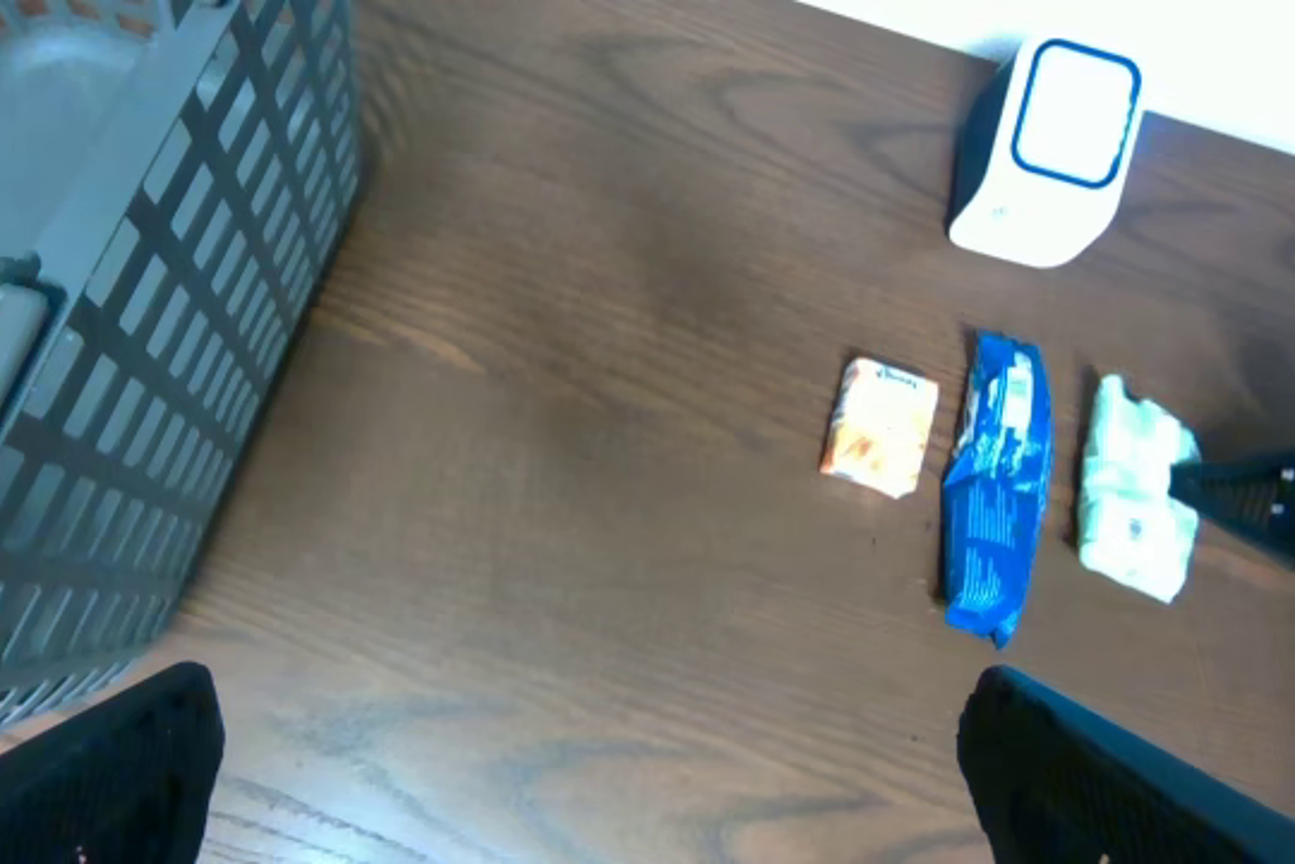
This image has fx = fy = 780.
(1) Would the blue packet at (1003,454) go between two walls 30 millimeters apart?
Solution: no
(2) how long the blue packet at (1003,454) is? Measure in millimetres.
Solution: I'd guess 183 millimeters.
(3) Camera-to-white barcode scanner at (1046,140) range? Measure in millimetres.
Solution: Close to 483 millimeters.
